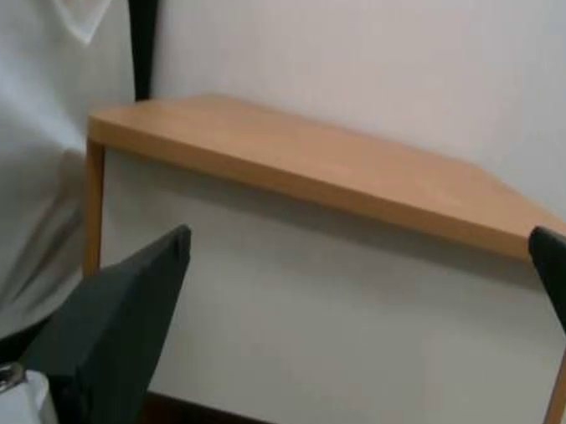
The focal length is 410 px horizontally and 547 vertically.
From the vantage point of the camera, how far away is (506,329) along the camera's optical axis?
288mm

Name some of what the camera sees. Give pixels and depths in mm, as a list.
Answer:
- table [322, 171]: 291 mm

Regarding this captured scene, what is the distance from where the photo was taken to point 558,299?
9.9 cm

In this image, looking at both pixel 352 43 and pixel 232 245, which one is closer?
pixel 232 245

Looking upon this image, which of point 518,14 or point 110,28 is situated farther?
point 518,14

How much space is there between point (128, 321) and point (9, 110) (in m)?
0.284

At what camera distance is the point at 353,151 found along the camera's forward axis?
1.330 feet

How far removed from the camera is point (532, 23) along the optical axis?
538 mm

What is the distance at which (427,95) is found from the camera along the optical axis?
1.883 feet

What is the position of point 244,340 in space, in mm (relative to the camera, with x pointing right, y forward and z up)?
(-28, 314, -73)

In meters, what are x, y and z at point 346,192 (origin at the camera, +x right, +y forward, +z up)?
(0.042, 0.265, 0.009)

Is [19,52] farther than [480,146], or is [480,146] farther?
[480,146]

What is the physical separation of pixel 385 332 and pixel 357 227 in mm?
66

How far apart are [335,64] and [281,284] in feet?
1.156

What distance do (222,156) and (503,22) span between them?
46.8 centimetres

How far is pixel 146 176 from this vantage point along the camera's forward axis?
0.300 metres

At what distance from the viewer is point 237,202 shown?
11.56 inches

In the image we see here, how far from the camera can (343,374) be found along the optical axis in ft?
1.015
